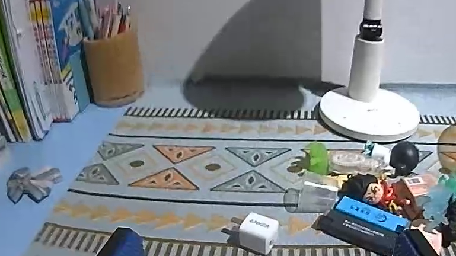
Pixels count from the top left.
In a largest-first ranking, would it be wrong to place the white charger cube at (x=257, y=231) behind the pencil cup at (x=115, y=70)? No.
If you cropped rows off the top of the photo one at a time, which of the pencil cup at (x=115, y=70) or the white charger cube at (x=257, y=231) would disappear first? The pencil cup.
Would light from a torch held at the white charger cube at (x=257, y=231) have to travel right or left across the picture to reach the pencil cup at (x=115, y=70)? Left.
If the photo is cropped starting at the upper edge, would the pencil cup at (x=115, y=70) be removed before the white charger cube at (x=257, y=231)? Yes.
When sorting by increasing size, is it an error if the pencil cup at (x=115, y=70) comes later than the white charger cube at (x=257, y=231)? No.
Answer true or false: the white charger cube at (x=257, y=231) is to the left of the pencil cup at (x=115, y=70). False.
